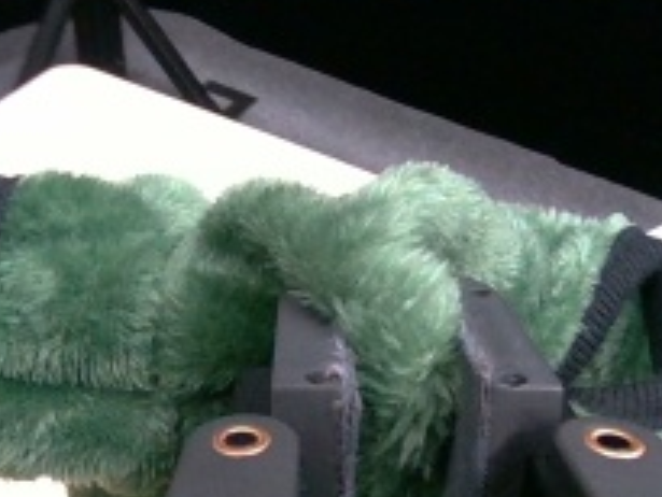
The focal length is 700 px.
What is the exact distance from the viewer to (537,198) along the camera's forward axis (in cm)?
146.2

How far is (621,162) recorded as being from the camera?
1.358 meters

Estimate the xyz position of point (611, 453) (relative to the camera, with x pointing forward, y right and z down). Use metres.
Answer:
(0.069, 0.028, 0.021)

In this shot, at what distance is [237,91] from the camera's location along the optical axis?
5.268 feet

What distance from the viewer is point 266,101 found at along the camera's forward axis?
1599 mm

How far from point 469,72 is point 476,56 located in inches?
1.46

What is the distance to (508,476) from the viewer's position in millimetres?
78

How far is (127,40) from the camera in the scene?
5.939ft

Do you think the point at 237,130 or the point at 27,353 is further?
the point at 237,130

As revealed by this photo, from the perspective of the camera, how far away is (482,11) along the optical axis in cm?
132.5

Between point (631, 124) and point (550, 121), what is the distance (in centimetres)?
14.7

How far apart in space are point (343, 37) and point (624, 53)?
56.0 cm

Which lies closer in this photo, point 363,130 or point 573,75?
point 573,75

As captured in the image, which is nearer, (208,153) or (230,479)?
(230,479)

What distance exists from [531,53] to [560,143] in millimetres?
190

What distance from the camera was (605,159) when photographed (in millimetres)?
1366

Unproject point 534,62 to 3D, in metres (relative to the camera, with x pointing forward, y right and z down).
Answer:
(1.330, 0.379, -0.345)
